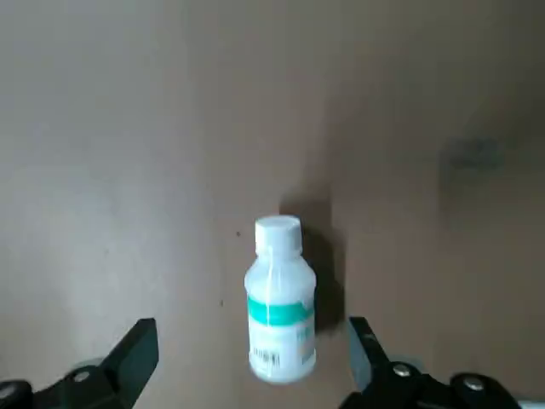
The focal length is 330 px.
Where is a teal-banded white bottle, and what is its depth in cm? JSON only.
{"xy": [278, 280], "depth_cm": 19.6}
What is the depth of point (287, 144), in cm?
21.4
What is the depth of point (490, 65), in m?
0.192
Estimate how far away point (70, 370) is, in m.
0.272
